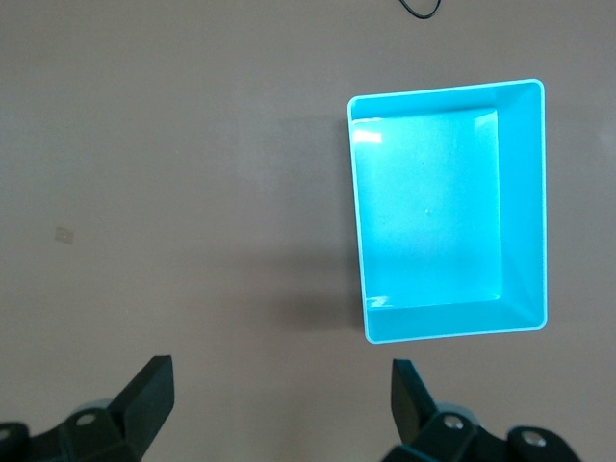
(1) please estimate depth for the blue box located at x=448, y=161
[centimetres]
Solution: 56.0 cm.
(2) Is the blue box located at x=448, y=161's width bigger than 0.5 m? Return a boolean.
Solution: False
